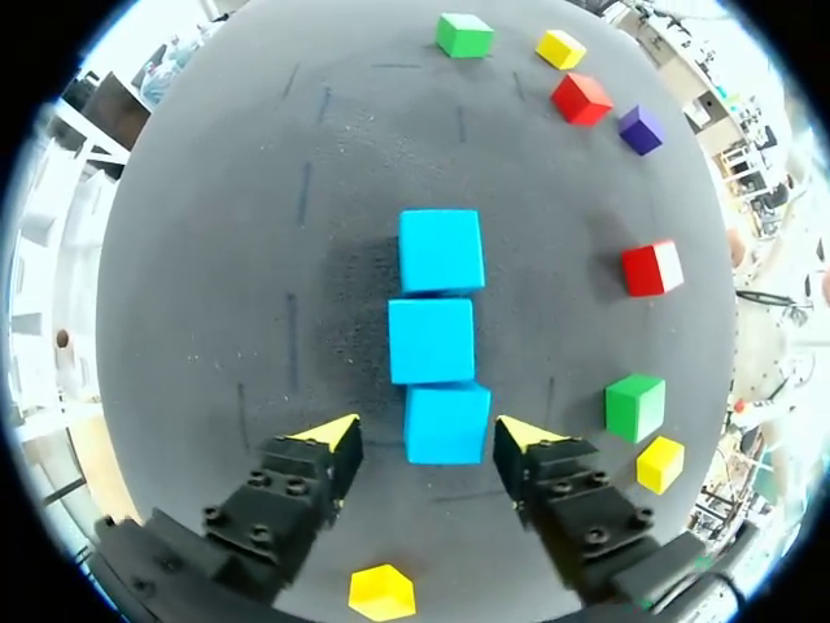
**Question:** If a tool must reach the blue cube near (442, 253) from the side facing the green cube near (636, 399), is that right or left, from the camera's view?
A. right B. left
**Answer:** A

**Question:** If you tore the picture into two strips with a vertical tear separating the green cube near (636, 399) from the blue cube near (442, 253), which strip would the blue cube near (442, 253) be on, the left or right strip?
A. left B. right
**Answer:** A

